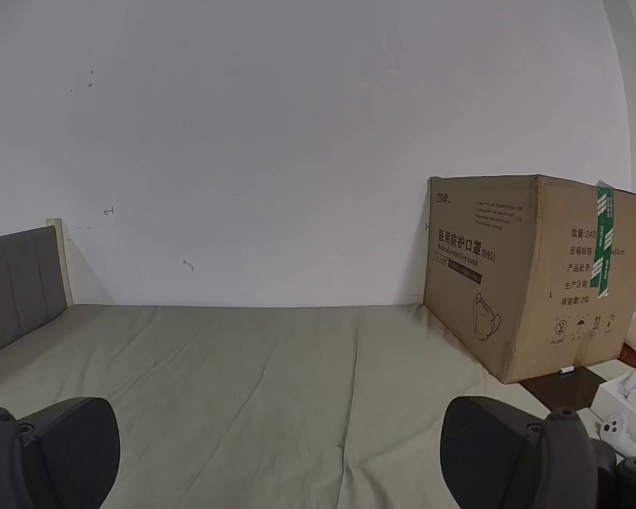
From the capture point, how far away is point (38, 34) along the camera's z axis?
85.5cm

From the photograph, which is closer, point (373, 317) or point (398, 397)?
point (398, 397)

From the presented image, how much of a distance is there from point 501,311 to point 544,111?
1003mm

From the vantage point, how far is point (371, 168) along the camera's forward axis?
1138 millimetres

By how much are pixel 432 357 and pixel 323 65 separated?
3.366 ft

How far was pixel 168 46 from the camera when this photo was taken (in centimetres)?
97.0

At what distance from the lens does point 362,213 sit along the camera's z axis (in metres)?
1.168

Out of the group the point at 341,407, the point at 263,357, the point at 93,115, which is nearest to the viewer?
the point at 341,407

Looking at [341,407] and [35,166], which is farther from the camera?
[35,166]

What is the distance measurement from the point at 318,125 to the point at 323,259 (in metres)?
0.490

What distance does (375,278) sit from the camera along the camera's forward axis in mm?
1222

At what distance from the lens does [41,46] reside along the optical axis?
0.875 m

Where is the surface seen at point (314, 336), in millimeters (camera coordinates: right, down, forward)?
(-7, 246, 945)

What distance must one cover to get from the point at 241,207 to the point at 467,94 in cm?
99.1

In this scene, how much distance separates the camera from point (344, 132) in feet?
3.620

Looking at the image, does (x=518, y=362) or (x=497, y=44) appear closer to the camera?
(x=518, y=362)

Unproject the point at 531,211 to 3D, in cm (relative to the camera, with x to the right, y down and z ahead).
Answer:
(47.4, -9.4, 61.4)

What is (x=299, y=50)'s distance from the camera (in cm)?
102.6

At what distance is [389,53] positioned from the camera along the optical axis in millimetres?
1051

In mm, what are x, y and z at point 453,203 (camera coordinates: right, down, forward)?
(448, -165, 1001)

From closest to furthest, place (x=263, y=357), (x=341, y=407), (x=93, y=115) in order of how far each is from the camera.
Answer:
1. (x=341, y=407)
2. (x=263, y=357)
3. (x=93, y=115)

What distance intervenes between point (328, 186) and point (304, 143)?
17.7 cm

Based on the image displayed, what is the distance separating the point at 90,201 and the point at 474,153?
1541 millimetres
